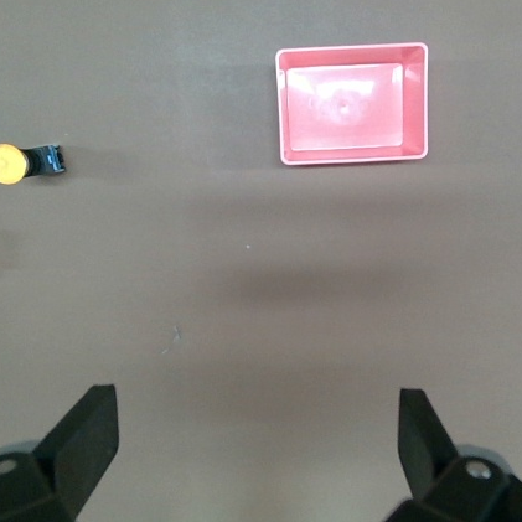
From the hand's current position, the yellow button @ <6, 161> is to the left.
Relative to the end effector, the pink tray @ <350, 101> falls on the right.
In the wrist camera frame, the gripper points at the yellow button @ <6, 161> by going up.
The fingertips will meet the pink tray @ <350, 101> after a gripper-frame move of 3.0 inches right, 6.1 inches up and 15.0 inches forward.
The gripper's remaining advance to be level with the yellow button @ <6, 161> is 12.2 inches.
